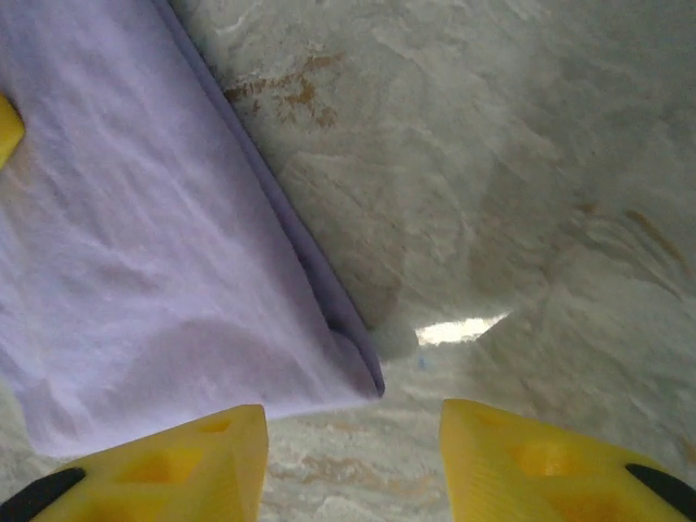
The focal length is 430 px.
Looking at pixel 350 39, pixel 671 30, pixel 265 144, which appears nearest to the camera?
pixel 671 30

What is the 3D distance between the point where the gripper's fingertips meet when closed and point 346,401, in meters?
0.01

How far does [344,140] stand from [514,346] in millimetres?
57

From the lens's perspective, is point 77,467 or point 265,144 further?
point 265,144

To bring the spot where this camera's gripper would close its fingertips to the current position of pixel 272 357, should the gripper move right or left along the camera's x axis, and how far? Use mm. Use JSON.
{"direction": "left", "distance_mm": 22}

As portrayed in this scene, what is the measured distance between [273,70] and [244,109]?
13 millimetres

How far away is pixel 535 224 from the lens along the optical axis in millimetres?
77

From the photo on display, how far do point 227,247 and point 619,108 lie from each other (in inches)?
3.35

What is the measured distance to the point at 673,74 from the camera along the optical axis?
6.0cm

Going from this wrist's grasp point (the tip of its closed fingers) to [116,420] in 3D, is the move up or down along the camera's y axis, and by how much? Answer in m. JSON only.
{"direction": "down", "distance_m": 0.028}

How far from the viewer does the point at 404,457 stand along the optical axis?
0.397 feet

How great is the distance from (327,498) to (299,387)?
0.205ft

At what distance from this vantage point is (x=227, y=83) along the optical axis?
0.10 metres

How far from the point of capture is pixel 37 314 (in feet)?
0.55

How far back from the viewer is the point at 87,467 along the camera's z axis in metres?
0.07

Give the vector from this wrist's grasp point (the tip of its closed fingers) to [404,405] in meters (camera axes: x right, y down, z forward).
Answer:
(0.013, 0.003, 0.020)

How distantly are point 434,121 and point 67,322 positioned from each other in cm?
15.5

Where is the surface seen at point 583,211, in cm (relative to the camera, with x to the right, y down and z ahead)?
(4.0, -0.9, 7.3)

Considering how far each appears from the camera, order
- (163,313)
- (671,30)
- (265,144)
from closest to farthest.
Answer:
(671,30) → (265,144) → (163,313)

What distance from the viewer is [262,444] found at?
90 mm

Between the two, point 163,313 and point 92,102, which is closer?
point 92,102

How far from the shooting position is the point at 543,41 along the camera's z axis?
0.07 meters

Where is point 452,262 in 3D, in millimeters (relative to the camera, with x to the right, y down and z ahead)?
(22, 0, 89)

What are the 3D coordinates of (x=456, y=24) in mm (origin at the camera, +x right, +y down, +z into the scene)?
(18, -40, 71)

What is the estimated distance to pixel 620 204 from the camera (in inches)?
2.72

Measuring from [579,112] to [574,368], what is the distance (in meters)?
0.05

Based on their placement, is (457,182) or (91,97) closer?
(457,182)
